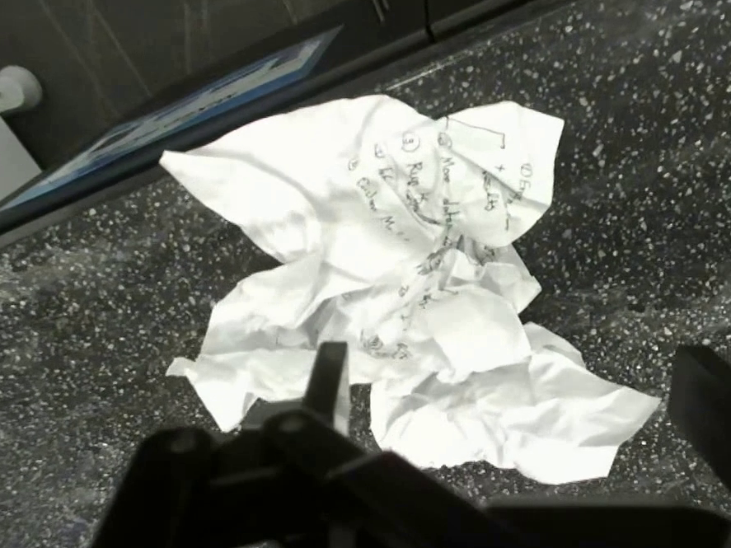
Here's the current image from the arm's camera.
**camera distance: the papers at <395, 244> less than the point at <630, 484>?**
yes

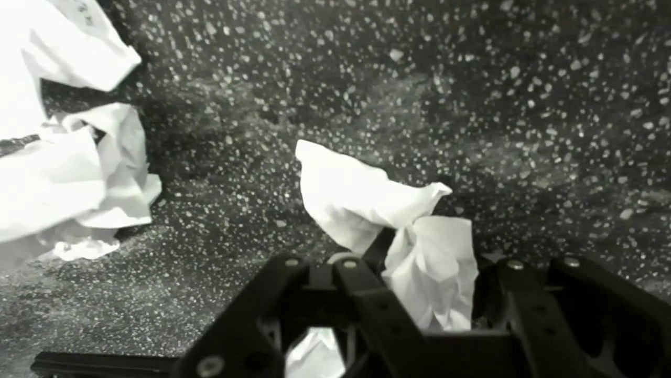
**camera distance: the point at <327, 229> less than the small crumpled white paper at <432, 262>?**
no

